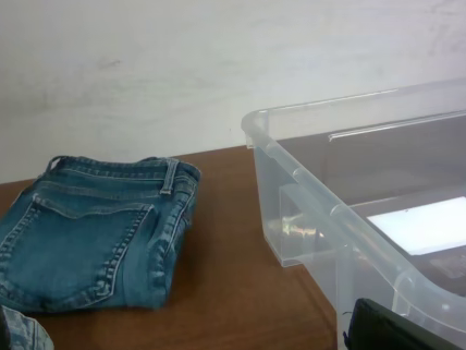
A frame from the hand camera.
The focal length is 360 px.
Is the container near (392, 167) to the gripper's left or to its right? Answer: right
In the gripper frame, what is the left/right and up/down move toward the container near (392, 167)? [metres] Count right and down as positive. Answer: [0.243, 0.077]
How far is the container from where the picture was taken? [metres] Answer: 0.405
